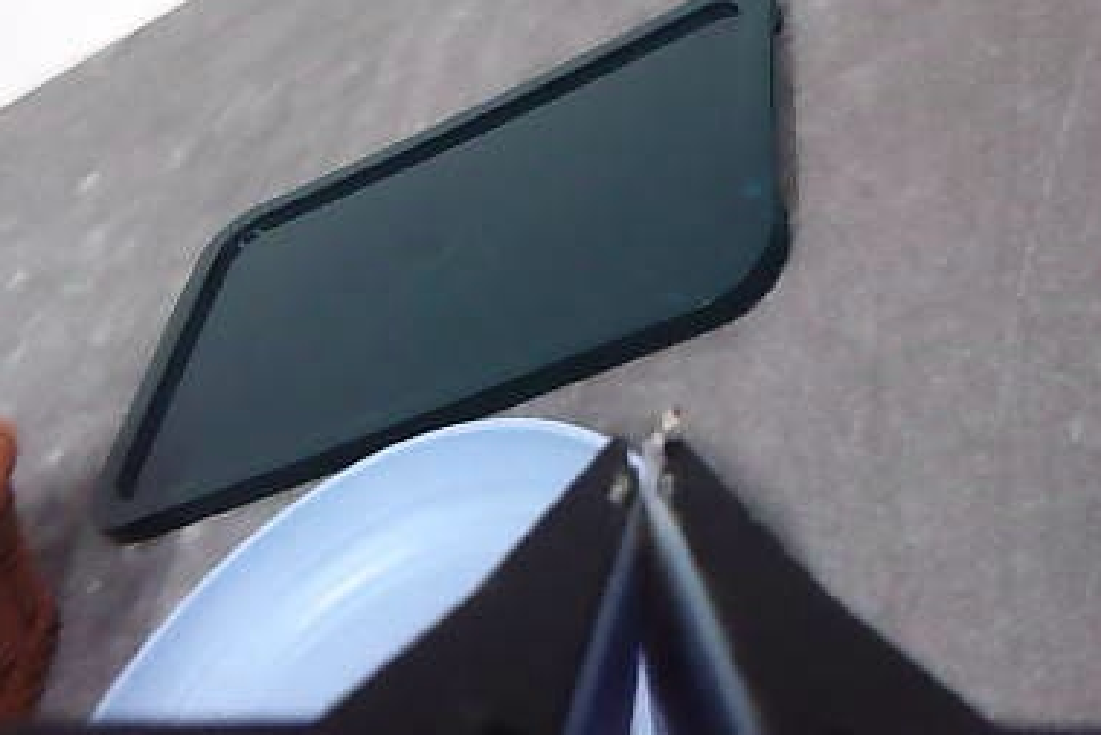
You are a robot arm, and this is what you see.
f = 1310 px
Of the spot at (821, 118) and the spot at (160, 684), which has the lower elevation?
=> The spot at (821, 118).
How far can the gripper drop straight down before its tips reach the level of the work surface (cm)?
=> Approx. 13.6 centimetres.
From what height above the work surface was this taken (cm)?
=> Approx. 22.3 centimetres.
